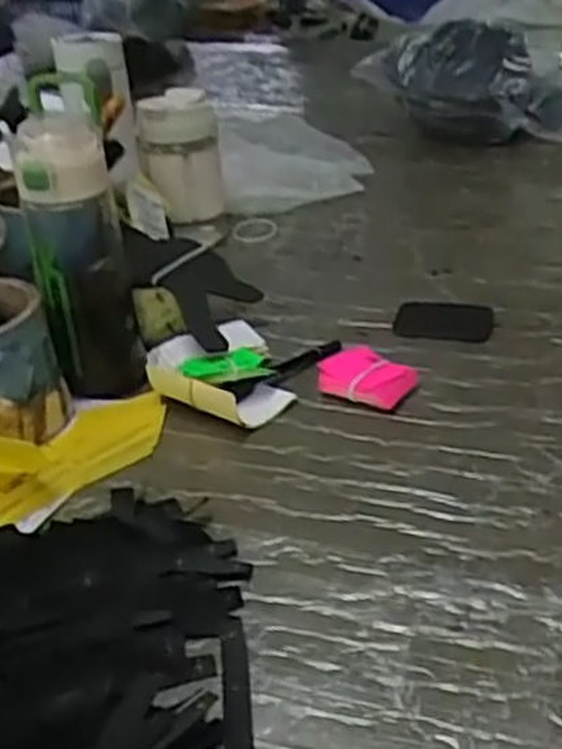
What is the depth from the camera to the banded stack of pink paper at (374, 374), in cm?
74.0
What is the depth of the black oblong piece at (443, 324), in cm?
83.6
